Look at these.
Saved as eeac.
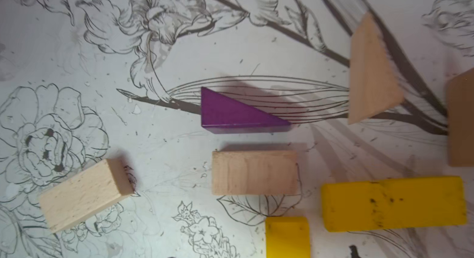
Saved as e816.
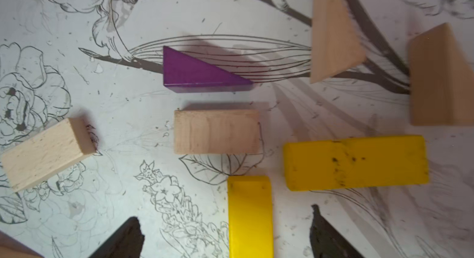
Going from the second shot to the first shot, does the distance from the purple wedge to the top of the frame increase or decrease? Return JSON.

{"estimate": "increase"}

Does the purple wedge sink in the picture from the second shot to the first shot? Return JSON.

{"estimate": "yes"}

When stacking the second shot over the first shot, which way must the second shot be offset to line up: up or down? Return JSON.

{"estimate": "down"}

